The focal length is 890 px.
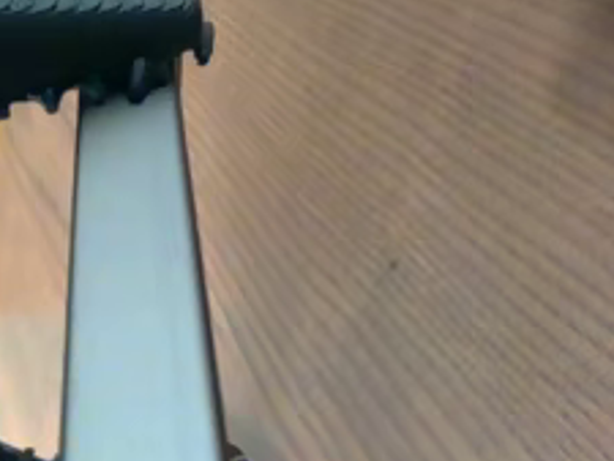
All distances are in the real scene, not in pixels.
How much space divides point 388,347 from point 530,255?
54mm

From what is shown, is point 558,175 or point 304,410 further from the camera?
point 304,410

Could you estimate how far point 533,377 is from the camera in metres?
0.20

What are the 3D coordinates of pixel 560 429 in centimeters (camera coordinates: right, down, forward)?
(5.0, 4.0, 19.5)

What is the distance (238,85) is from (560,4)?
0.15m

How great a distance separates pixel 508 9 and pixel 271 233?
0.382 ft

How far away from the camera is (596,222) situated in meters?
0.19

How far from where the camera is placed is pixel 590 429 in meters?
0.19

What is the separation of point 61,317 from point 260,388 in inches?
9.64

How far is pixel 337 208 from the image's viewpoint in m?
0.27

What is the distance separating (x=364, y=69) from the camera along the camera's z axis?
0.27 m

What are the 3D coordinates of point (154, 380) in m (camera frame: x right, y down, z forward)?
(-0.012, 0.012, 0.068)

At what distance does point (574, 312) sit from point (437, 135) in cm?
6.1

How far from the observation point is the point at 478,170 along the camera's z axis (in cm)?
22.2

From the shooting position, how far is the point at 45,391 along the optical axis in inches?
20.62

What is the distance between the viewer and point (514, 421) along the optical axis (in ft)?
0.68

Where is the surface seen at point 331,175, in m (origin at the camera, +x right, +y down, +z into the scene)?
(0.006, -0.017, 0.277)

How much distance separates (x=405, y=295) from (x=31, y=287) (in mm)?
402

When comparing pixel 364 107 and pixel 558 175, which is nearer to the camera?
pixel 558 175

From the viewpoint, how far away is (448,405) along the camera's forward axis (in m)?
0.22
